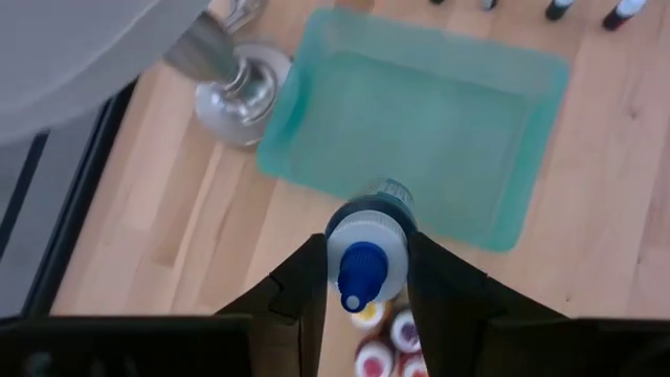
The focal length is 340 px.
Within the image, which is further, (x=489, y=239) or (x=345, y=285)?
(x=489, y=239)

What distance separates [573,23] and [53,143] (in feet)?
2.180

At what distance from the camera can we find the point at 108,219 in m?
0.436

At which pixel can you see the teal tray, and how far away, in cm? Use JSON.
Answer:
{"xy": [419, 126], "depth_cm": 38.7}

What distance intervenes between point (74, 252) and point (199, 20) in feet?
1.190

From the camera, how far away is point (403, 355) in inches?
10.84

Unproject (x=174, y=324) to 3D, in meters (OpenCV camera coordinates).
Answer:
(-0.017, 0.014, 0.036)

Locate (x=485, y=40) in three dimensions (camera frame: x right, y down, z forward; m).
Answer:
(0.172, -0.177, 0.392)

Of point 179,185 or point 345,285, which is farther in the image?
point 179,185

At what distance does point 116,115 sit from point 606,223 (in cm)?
58.8

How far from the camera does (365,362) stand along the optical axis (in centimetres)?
26.5

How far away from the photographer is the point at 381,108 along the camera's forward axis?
399mm

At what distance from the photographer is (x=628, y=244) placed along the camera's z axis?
0.329m

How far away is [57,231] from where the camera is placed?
428 mm

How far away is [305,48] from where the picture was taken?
1.213ft

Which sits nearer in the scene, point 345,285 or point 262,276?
point 345,285

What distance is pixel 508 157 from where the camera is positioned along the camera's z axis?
364mm

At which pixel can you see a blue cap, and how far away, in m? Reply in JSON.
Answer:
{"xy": [365, 274], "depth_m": 0.091}

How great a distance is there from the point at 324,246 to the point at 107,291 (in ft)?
1.470
